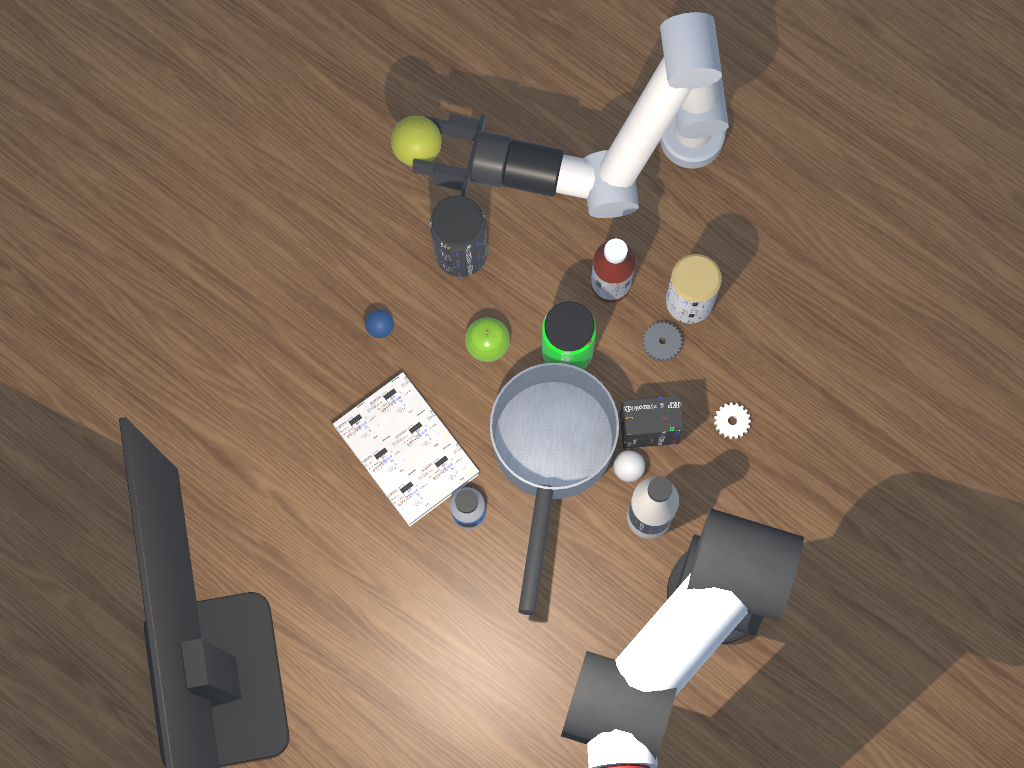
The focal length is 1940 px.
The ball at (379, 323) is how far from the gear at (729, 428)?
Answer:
50 centimetres
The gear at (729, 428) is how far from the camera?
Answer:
263 centimetres
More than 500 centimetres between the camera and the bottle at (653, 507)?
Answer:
no
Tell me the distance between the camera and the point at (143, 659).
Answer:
258 centimetres
